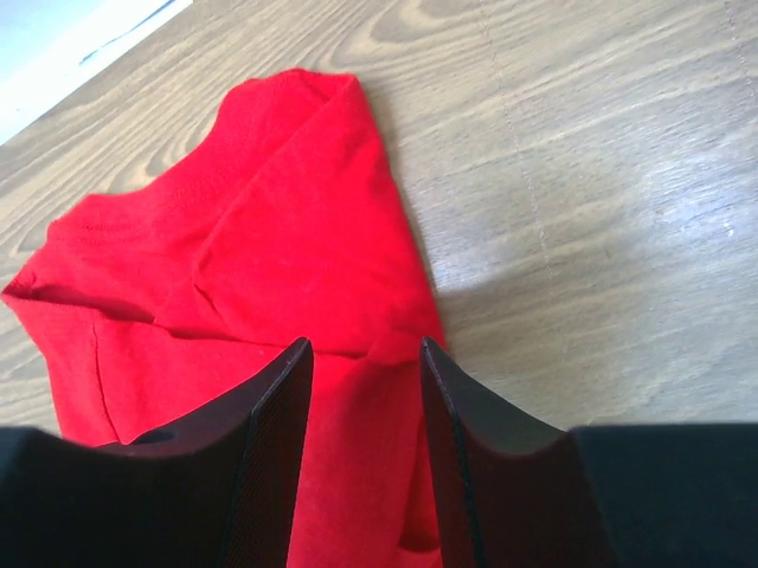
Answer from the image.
Prompt: Estimate the left/right move needed to align the gripper with the red cloth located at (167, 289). Give it in centimeters. No need to be exact. Positive means right.
Response: -10

Prompt: Guess how far the red cloth is from the lens. Give it in centimeters. No need to be exact.
Response: 24

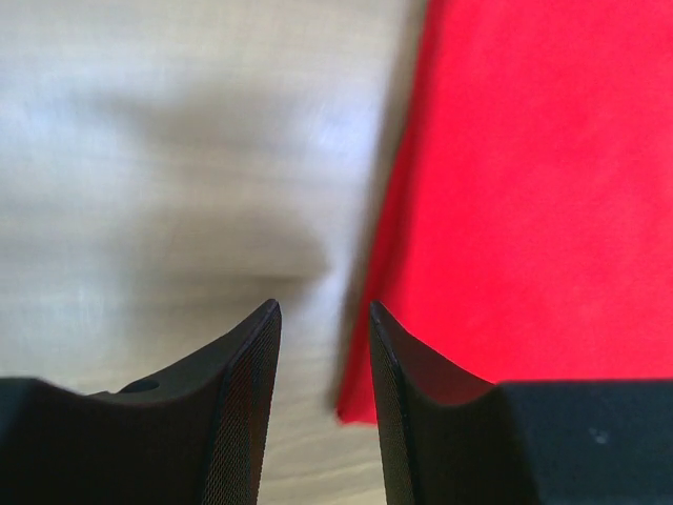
Prompt: Estimate the left/right move needed to align the gripper with the red cloth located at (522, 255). Give it in centimeters. No need to be exact. Count right as positive.
Response: 9

Prompt: Guess how far the red cloth is from the lens. Give it in centimeters. No need to be exact.
Response: 19

